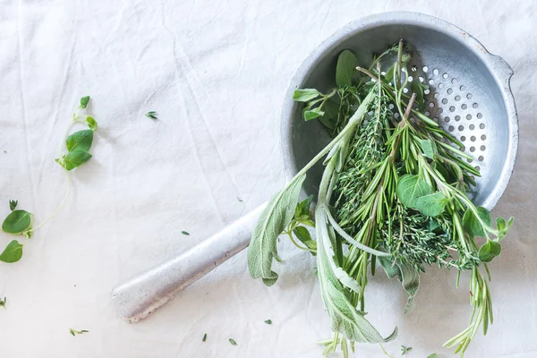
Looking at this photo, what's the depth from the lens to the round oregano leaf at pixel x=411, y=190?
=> The estimated depth of the round oregano leaf at pixel x=411, y=190 from the camera is 680 millimeters.
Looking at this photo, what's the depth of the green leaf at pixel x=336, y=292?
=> The estimated depth of the green leaf at pixel x=336, y=292 from the camera is 674 millimeters.
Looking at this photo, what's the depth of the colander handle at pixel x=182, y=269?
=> The estimated depth of the colander handle at pixel x=182, y=269 from the camera is 763 millimeters.
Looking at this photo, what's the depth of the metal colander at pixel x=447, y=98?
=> The estimated depth of the metal colander at pixel x=447, y=98 from the camera is 752 millimeters.
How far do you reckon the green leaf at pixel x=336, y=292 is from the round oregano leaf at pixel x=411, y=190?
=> From the green leaf at pixel x=336, y=292 to the round oregano leaf at pixel x=411, y=190 it is 90 millimeters.
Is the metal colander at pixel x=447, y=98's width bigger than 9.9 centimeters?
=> Yes
